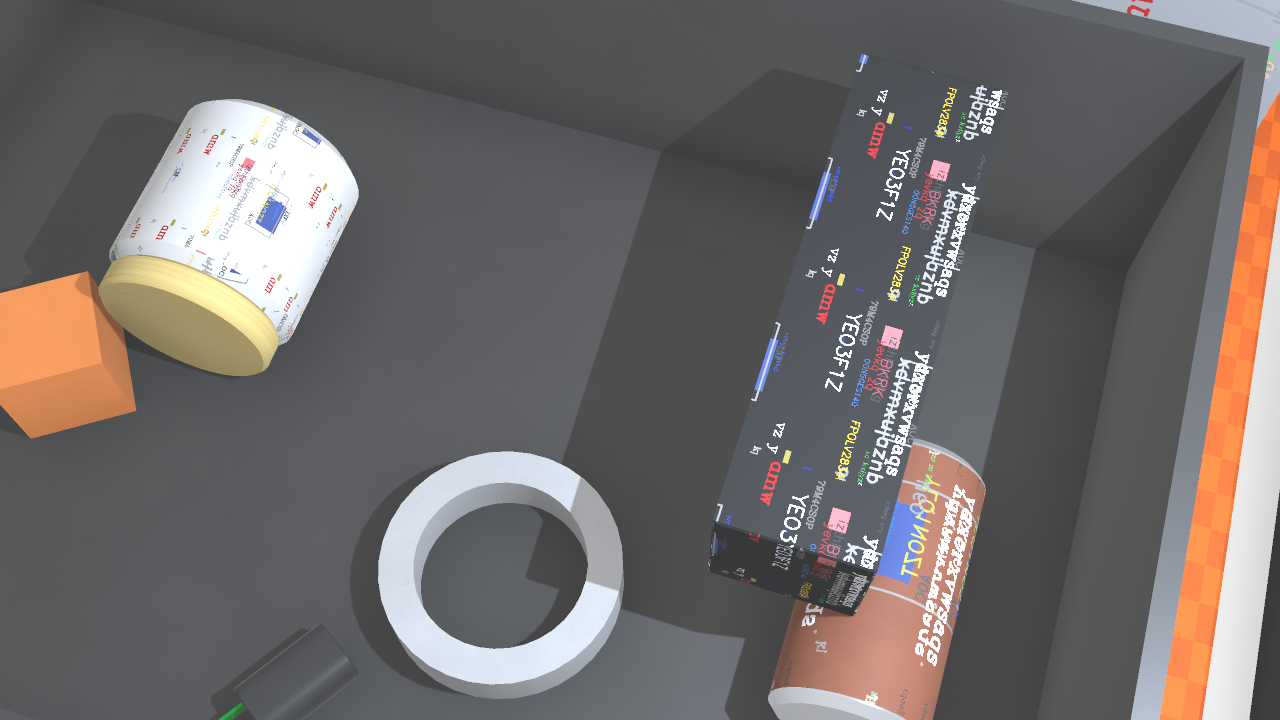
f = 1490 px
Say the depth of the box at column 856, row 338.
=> Looks like 56.1 centimeters.
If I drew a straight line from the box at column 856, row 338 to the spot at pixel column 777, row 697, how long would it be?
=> I get 15.2 centimeters.
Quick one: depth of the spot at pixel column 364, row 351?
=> I'd estimate 72.4 centimeters.
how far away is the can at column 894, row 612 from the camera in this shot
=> It's 59.4 centimeters away.
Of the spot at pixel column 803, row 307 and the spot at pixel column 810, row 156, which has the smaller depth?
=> The spot at pixel column 803, row 307 is the nearer one.
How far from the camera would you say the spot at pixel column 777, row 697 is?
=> I'd say 60.1 centimeters.
